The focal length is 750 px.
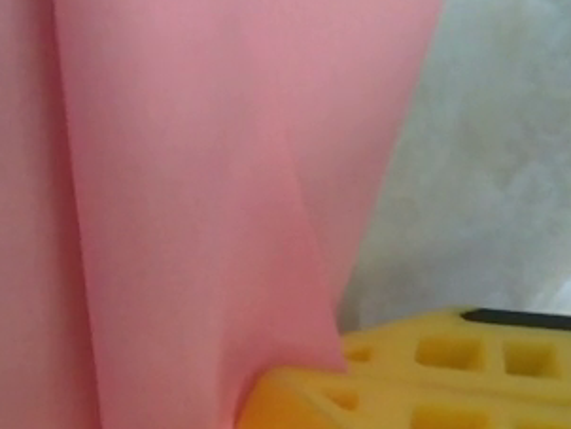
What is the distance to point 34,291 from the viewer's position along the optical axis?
80 mm

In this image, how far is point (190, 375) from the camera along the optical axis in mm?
94

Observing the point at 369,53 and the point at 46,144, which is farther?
the point at 369,53

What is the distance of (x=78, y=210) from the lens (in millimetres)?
82

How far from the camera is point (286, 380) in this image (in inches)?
3.89

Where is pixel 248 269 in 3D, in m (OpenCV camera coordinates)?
(-0.005, 0.008, 0.101)

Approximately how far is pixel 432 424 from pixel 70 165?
5.5 centimetres

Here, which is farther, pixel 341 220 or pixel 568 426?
pixel 341 220

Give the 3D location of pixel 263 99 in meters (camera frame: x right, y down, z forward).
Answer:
(-0.003, -0.014, 0.096)

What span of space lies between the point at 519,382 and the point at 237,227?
0.149 feet

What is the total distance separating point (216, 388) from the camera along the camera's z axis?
0.099 m

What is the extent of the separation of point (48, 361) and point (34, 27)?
0.121ft

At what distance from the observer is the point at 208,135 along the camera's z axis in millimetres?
88

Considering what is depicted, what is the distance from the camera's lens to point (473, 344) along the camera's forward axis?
0.116 m

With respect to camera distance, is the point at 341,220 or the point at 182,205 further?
the point at 341,220

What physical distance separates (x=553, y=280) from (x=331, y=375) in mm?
108

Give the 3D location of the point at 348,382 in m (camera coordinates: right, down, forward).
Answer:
(0.009, 0.023, 0.100)

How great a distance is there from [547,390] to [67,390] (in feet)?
0.214

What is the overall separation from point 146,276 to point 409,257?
0.063 metres

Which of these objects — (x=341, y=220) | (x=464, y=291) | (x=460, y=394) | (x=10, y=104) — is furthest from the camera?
(x=464, y=291)

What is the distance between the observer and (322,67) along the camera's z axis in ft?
0.342

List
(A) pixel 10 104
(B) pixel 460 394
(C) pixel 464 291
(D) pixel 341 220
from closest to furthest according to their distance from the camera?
(A) pixel 10 104
(B) pixel 460 394
(D) pixel 341 220
(C) pixel 464 291

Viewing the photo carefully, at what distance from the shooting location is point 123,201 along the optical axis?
83 millimetres
